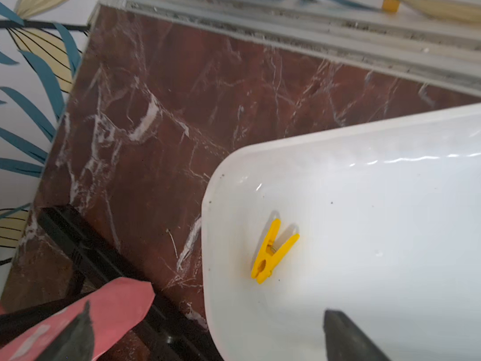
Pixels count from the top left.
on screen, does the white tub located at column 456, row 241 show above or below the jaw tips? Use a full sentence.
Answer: In the picture, the white tub located at column 456, row 241 is above the jaw tips.
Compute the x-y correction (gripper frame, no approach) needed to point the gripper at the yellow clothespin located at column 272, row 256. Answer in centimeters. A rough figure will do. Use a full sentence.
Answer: To line the gripper up with the yellow clothespin located at column 272, row 256 in its own frame, it should move 6 centimeters to the right and 10 centimeters down.
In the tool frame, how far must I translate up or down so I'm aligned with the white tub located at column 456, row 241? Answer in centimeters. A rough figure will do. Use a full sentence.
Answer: For the arm to point straight at the white tub located at column 456, row 241, its up/down shift in the gripper's frame is 5 centimeters down.
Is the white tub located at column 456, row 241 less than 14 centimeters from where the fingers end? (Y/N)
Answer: N
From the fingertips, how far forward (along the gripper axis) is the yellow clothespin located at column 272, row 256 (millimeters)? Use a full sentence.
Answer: Ignoring sideways offset, the yellow clothespin located at column 272, row 256 is ahead of the fingertips along the gripper's pointing direction by 138 millimeters.
